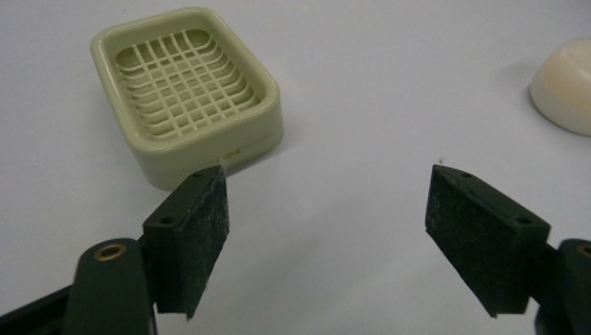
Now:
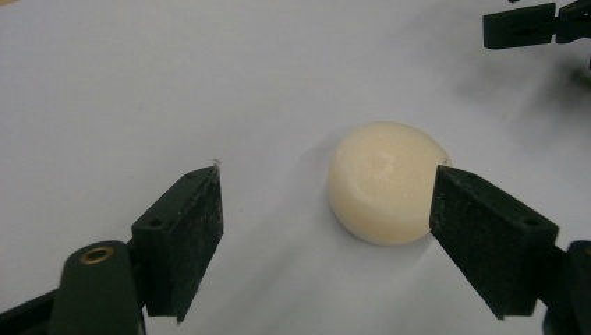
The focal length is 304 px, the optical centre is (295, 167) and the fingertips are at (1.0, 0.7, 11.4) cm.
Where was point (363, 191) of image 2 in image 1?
[586, 73]
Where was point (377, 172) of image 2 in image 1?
out of view
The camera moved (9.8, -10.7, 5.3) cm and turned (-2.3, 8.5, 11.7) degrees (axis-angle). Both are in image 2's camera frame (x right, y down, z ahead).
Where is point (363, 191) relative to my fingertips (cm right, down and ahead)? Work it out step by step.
Same point in image 1: (586, 73)
Lens distortion: small
Corrected for the turn = (586, 73) rotated by (2.3, -8.5, -11.7) degrees = (491, 23)
Parallax in y = 23 - 191 = -168 px
Pixels from centre = 23 - 167 = -144 px
Depth = (focal length * move down - pixels from centre * move ahead) / parallax = (304 * (-10.7) - (-144) * 5.3) / (-168) = (-3252.8 - (-763.2)) / (-168) = -2489.6 / (-168) = 14.8 cm
Right of the camera = (x - centre x) * depth / focal length = (363 - 295) * 14.8 / 304 = 3.3 cm
Down from the camera = (y - centre y) * depth / focal length = (191 - 167) * 14.8 / 304 = 1.2 cm
From the fingertips = (right, down, depth) - fingertips = (3.3, 1.2, 14.8) - (1.0, 0.7, 11.4) = (2.3, 0.5, 3.4) cm
Between the fingers? no
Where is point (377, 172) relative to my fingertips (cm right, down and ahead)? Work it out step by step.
Same point in image 1: out of view, so can't triangulate
Estimated depth ≈ 15.3 cm
Right of the camera = (x - centre x) * depth / focal length = (377 - 295) * 15.3 / 304 = 4.1 cm
Down from the camera = (y - centre y) * depth / focal length = (172 - 167) * 15.3 / 304 = 0.3 cm
From the fingertips = (right, down, depth) - fingertips = (4.1, 0.3, 15.3) - (1.0, 0.7, 11.4) = (3.1, -0.4, 3.9) cm
Between the fingers? no
